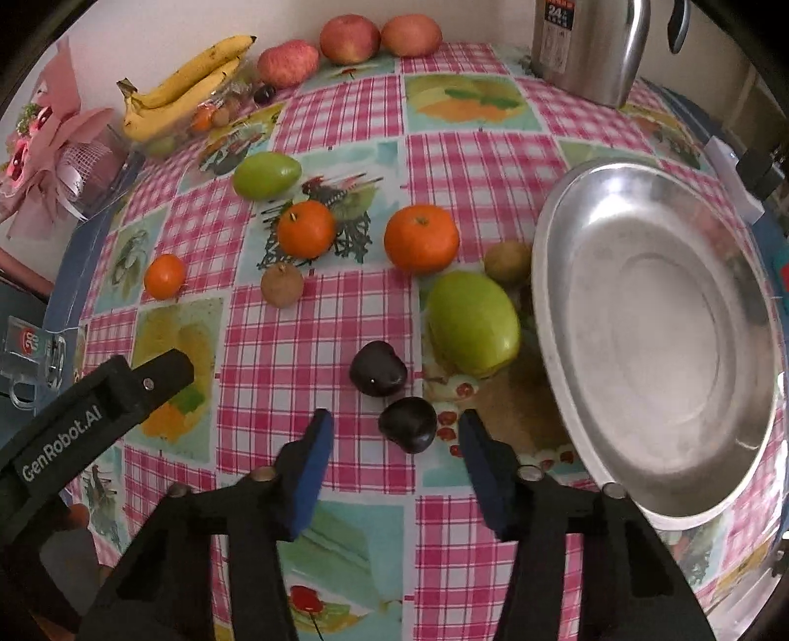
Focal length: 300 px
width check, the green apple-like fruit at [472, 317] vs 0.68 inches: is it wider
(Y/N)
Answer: Y.
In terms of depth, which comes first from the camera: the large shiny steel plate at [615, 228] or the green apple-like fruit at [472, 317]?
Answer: The green apple-like fruit.
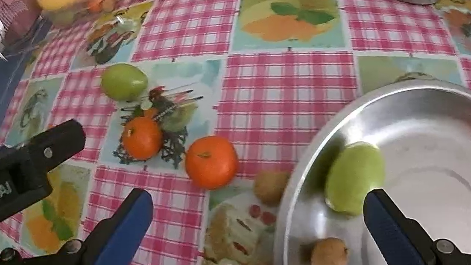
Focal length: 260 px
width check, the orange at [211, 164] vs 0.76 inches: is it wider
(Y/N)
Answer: Y.
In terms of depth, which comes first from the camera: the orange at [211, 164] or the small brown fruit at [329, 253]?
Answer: The small brown fruit.
